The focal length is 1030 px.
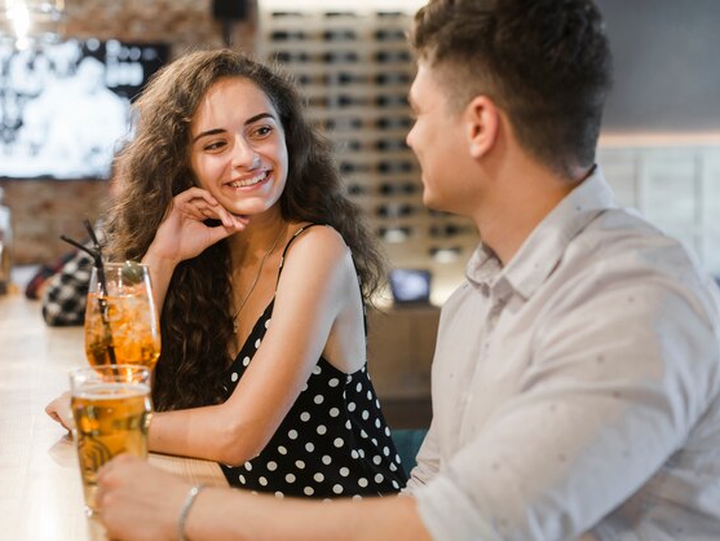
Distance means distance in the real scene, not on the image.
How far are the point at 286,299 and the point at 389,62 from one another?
4833 millimetres

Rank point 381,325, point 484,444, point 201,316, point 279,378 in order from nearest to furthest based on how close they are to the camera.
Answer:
point 484,444, point 279,378, point 201,316, point 381,325

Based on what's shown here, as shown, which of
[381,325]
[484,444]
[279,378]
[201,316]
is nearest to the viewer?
[484,444]

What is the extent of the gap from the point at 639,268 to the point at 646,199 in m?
5.64

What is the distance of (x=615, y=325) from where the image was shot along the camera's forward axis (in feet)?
3.34

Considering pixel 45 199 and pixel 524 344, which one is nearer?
pixel 524 344

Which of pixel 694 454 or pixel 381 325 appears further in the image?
pixel 381 325

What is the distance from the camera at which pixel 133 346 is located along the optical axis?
1466mm

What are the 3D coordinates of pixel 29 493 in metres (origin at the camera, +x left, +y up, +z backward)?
(0.44, -0.29, -1.35)

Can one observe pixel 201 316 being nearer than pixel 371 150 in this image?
Yes

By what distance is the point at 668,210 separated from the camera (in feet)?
21.4

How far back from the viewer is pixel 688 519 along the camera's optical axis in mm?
1107

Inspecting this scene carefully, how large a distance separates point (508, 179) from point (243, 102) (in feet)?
2.94

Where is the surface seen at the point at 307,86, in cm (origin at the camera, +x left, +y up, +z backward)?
(33, 114, -634)

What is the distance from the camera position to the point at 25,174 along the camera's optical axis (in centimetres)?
626

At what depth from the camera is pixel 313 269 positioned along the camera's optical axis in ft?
6.02

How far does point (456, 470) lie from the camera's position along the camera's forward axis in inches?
38.8

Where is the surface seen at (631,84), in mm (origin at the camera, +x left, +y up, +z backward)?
(-1655, 1131, -6274)

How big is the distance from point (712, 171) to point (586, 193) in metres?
5.69

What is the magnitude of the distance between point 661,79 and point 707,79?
297 millimetres

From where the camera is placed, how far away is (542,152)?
120 cm

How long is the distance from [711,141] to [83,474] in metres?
5.92

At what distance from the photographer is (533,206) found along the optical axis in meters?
1.23
